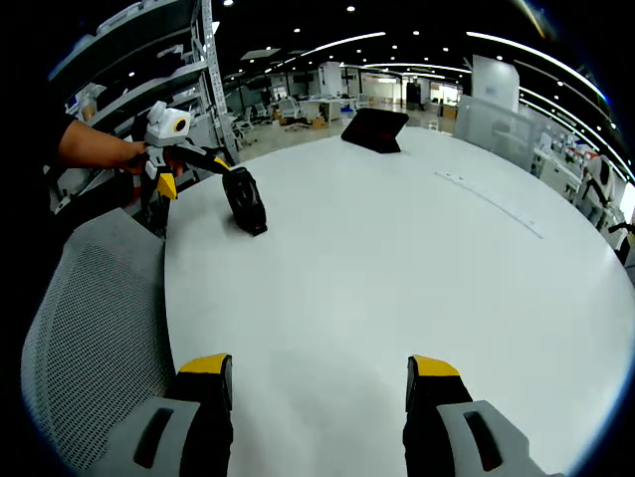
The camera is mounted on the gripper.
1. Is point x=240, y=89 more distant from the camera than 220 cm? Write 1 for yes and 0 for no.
1
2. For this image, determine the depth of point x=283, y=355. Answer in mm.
162 mm
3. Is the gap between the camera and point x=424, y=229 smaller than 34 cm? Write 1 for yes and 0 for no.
1
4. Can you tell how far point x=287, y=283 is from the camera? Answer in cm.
22.4 cm
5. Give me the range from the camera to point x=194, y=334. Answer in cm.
18.1 cm
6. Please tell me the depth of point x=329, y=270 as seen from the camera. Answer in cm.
23.1 cm
